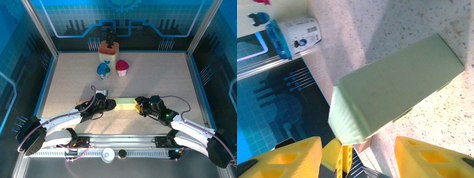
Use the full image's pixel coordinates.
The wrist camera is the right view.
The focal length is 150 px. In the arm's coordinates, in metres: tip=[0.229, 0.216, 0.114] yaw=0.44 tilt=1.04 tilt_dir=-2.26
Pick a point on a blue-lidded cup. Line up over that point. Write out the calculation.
Blue-lidded cup: pixel (296, 35)
Going straight down, the gripper lands at: (455, 80)
Error right in the image: about -0.313 m
Error up in the image: about -0.068 m (measured in the arm's xy plane; from this camera angle, the point appears above the landing spot)
Image right, in the arm's axes = (cos(yaw), sin(yaw)) = (cos(0.44), sin(0.44)) = (0.905, 0.426)
Image up, in the arm's axes = (-sin(yaw), cos(yaw)) = (-0.426, 0.905)
Move = error right * image right + error up * image up = -0.313 * (0.905, 0.426) + (-0.068) * (-0.426, 0.905) = (-0.254, -0.195) m
New position = tip + move = (0.229, 0.216) + (-0.254, -0.195) = (-0.025, 0.021) m
Distance to move = sqrt((-0.254)^2 + (-0.195)^2) = 0.320 m
Lined up before moving (within 0.02 m)? 0.320 >= 0.02, so no
